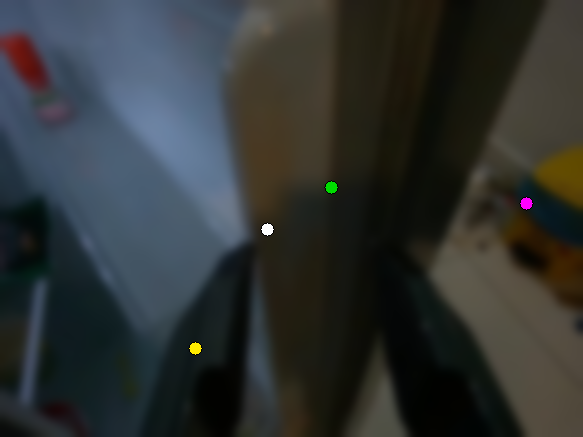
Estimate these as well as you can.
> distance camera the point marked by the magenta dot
about 0.864 metres
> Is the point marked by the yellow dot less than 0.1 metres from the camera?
yes
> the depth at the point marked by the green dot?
about 0.127 metres
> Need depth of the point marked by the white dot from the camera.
about 0.119 metres
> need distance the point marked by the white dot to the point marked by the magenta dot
about 0.931 metres
